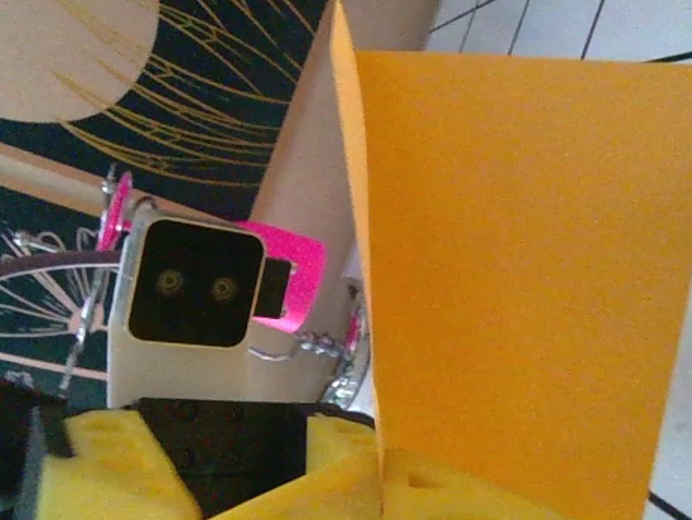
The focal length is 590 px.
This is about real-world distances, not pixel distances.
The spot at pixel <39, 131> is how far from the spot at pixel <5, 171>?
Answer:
0.056 m
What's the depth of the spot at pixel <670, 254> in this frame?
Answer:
0.113 m
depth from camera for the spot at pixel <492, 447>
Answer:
0.119 m
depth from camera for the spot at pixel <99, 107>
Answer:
0.647 m
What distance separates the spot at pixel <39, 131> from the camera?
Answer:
0.636 m
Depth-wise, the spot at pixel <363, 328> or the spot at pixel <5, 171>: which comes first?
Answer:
the spot at pixel <363, 328>
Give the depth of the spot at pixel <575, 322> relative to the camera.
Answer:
0.115 m
